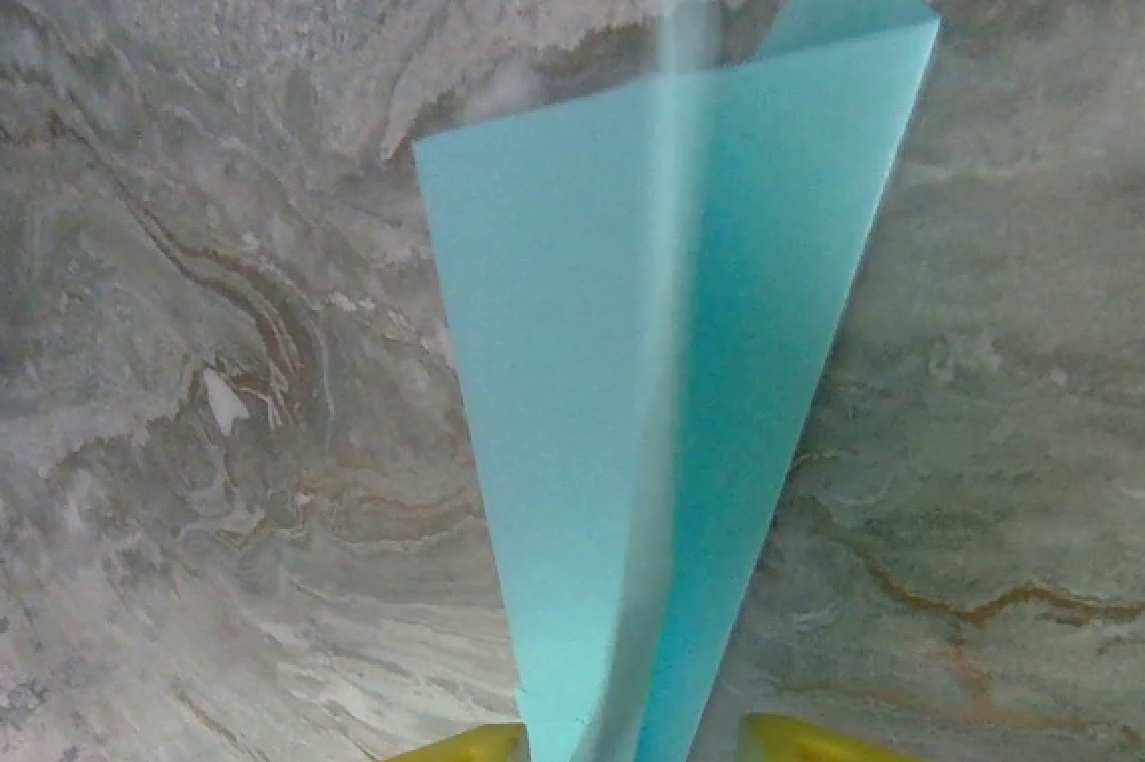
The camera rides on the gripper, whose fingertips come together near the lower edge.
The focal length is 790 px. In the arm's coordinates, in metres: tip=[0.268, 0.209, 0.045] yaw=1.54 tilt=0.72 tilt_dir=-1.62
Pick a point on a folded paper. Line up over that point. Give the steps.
Folded paper: at (665, 381)
Where the gripper would land: (773, 633)
Error right in the picture ≈ -0.017 m
Error up in the picture ≈ 0.035 m
Picture right, in the arm's axes = (cos(yaw), sin(yaw)) = (cos(1.54), sin(1.54)) = (0.031, 1.000)
Picture up, in the arm's axes = (-sin(yaw), cos(yaw)) = (-1.000, 0.031)
Move = error right × picture right + error up × picture up = -0.017 × (0.031, 1.000) + 0.035 × (-1.000, 0.031) = (-0.036, -0.016) m
Goal = tip + move = (0.268, 0.209) + (-0.036, -0.016) = (0.232, 0.193) m
Distance to move = √((-0.036)² + (-0.016)²) = 0.039 m
Lined up already (within 0.02 m)? 0.039 ≥ 0.02, so no
